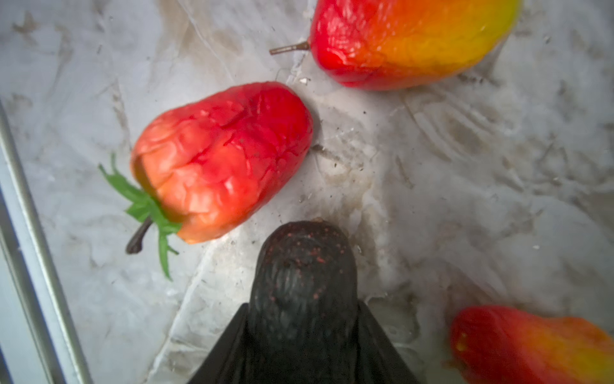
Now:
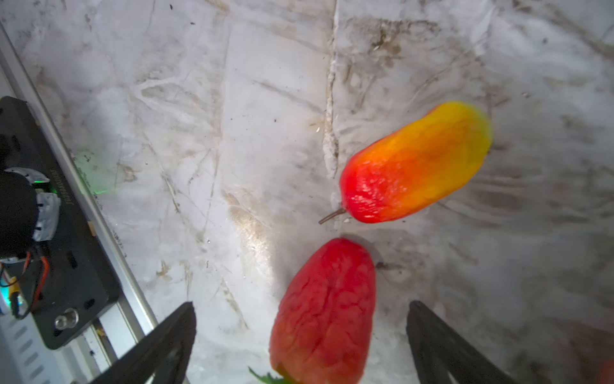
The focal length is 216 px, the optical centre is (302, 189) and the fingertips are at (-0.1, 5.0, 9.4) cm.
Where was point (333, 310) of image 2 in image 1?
[239, 133]
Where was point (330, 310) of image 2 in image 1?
[236, 131]
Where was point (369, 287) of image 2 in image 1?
[297, 147]
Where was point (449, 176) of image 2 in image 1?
[450, 37]
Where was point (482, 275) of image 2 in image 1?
[410, 201]
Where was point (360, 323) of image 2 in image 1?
[268, 174]
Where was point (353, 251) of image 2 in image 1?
[296, 103]
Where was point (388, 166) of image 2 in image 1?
out of view
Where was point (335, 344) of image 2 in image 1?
[226, 164]
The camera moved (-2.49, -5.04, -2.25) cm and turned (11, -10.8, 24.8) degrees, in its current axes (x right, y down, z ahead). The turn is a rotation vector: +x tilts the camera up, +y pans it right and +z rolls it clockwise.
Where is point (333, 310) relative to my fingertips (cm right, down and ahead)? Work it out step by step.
Match in image 1: (239, 133)
Lens distortion: small, but non-square pixels can throw off triangulation
Estimated depth: about 10.3 cm
Right of the camera: about 1.5 cm
Down from the camera: about 5.4 cm
From the fingertips = (right, down, depth) - fingertips = (1.5, 5.4, 10.3) - (-0.1, 5.0, 9.4) = (1.6, 0.4, 0.9) cm
Between the fingers? maybe
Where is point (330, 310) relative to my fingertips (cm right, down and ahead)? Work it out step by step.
Match in image 1: (236, 131)
Lens distortion: small, but non-square pixels can throw off triangulation
Estimated depth: about 10.4 cm
Right of the camera: about 1.4 cm
Down from the camera: about 5.4 cm
From the fingertips = (right, down, depth) - fingertips = (1.4, 5.4, 10.4) - (-0.1, 5.0, 9.4) = (1.5, 0.4, 1.0) cm
Between the fingers? maybe
